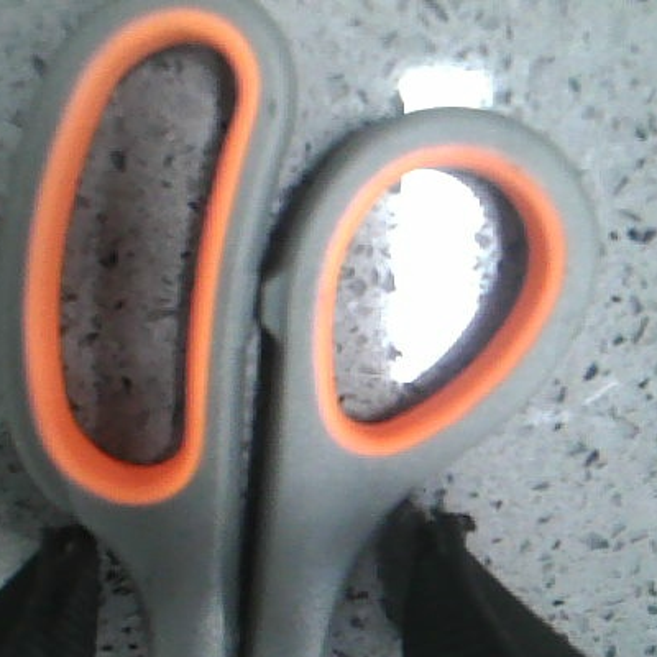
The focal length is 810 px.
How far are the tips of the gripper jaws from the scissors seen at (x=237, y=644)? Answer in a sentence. The separation between the fingertips and the scissors seen at (x=237, y=644) measures 1.1 cm.
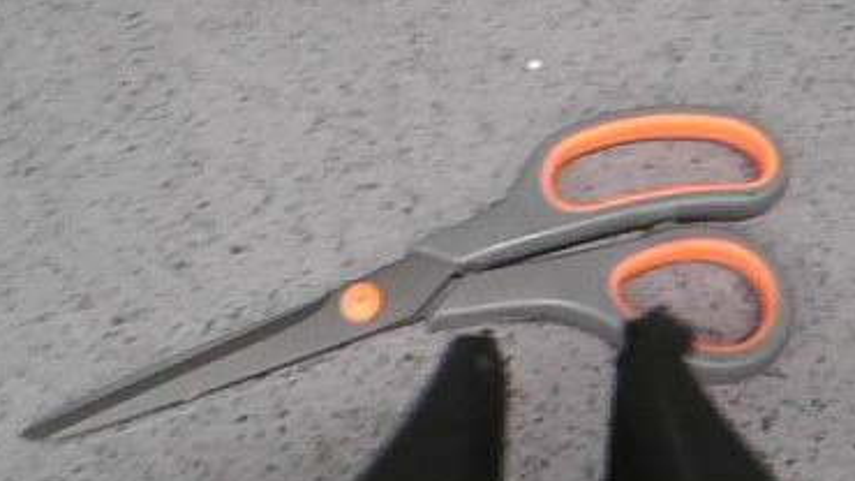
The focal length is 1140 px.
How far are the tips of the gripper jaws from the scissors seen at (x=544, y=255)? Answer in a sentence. The separation between the fingertips and the scissors seen at (x=544, y=255) measures 18.9 cm.
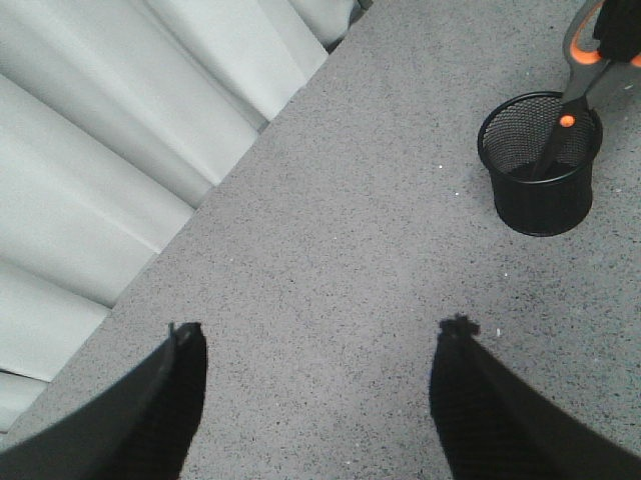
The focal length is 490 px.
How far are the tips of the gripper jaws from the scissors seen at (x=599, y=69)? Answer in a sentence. The separation between the fingertips and the scissors seen at (x=599, y=69) measures 32.7 cm.
